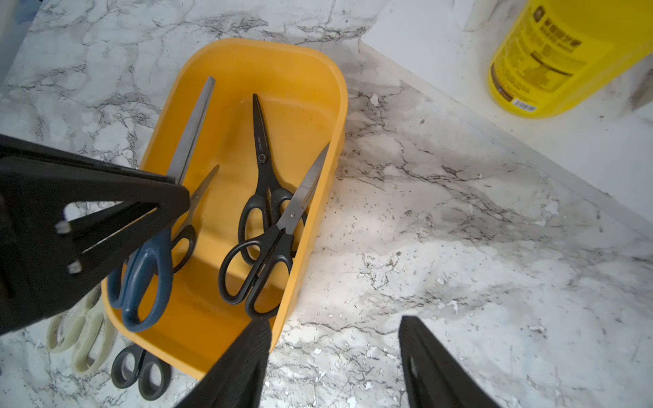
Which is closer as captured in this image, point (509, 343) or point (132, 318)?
point (132, 318)

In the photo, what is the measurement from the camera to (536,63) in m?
0.145

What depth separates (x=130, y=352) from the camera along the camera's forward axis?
233 millimetres

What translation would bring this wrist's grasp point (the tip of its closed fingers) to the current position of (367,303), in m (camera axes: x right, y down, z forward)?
(0.035, 0.033, 0.109)

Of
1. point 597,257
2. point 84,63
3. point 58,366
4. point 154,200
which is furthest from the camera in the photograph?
point 84,63

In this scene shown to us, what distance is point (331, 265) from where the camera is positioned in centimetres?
21.6

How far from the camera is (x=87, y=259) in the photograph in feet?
0.338

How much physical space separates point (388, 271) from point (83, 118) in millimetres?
440

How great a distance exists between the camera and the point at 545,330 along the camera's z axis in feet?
0.579

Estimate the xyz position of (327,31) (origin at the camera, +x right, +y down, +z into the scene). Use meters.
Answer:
(0.000, -0.183, 0.263)

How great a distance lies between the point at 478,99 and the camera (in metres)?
0.201

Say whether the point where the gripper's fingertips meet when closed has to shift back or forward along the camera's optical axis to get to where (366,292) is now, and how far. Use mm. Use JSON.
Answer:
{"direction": "forward", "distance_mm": 111}

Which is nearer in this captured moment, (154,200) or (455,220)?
(154,200)

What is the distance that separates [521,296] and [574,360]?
0.050 metres

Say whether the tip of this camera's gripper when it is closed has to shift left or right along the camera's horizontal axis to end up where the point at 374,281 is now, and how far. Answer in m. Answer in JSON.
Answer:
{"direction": "right", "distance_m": 0.042}

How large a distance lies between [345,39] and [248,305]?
0.271 meters

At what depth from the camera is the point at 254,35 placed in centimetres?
28.3

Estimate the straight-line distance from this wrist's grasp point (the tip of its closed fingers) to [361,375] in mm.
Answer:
136

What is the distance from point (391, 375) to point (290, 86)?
0.854ft

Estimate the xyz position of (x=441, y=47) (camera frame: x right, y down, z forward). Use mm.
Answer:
(108, -137, 216)

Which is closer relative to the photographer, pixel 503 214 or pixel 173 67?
pixel 503 214

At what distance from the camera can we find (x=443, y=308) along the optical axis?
19.2 cm

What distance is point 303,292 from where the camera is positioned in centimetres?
21.7

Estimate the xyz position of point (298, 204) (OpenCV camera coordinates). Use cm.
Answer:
(-2.6, 0.1, 20.4)

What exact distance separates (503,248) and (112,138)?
45.6 centimetres

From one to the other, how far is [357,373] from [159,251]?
0.586 ft

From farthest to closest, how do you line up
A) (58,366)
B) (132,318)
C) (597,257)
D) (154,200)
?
(58,366) → (597,257) → (132,318) → (154,200)
